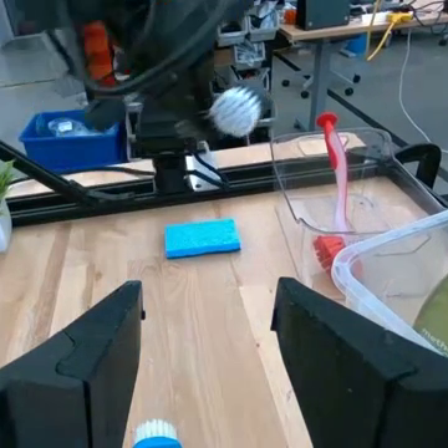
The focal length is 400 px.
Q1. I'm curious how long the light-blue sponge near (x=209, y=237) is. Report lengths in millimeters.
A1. It's about 101mm long.

